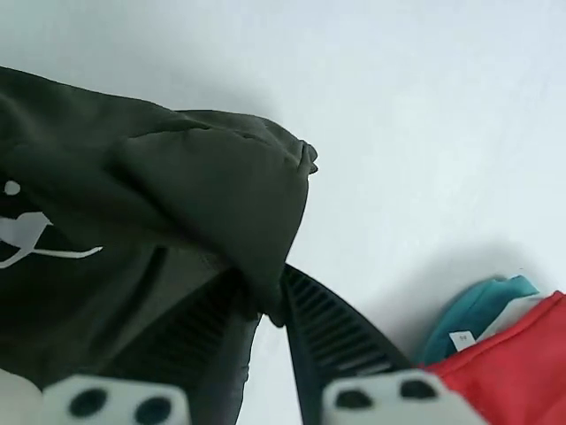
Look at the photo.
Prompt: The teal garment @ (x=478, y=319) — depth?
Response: Around 10.6 inches

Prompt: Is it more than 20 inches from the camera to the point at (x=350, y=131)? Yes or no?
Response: No

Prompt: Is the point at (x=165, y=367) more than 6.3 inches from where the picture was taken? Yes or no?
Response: No

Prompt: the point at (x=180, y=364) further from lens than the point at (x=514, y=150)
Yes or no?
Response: No

